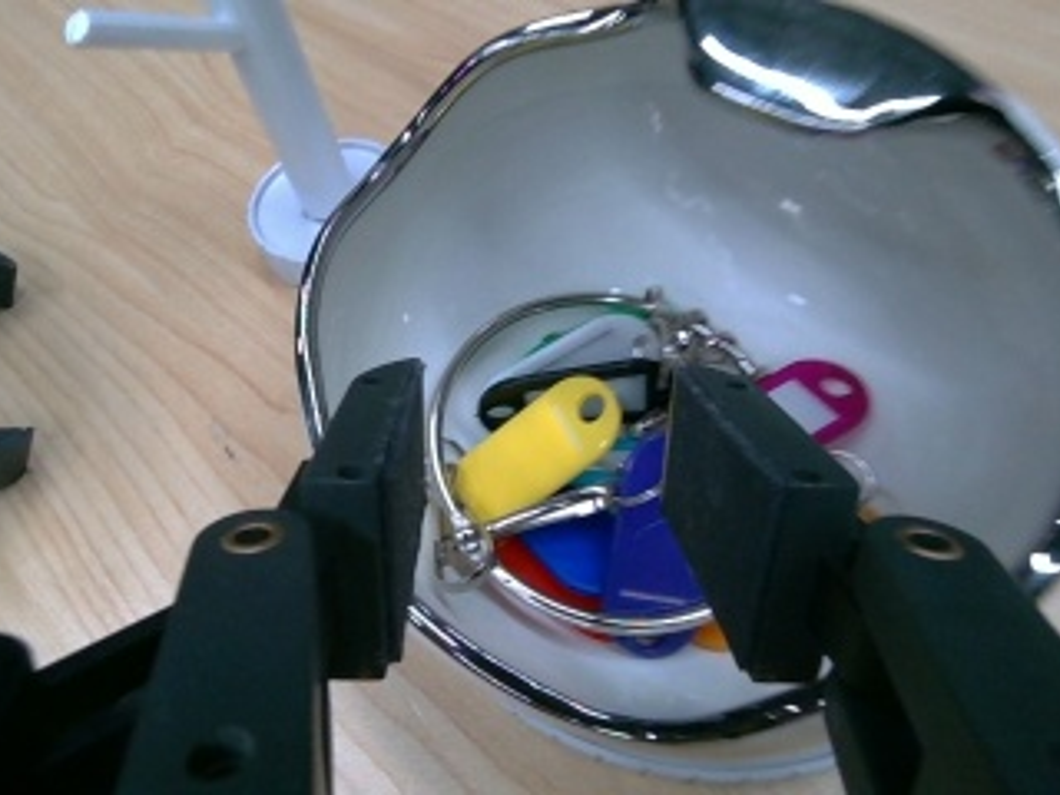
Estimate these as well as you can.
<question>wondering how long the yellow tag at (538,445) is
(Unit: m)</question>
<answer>0.042</answer>
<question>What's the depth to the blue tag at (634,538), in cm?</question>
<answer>14.8</answer>
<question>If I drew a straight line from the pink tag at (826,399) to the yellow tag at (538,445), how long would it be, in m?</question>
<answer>0.068</answer>
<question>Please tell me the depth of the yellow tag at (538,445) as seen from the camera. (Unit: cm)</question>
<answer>15.9</answer>
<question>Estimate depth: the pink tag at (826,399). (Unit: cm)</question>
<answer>16.5</answer>
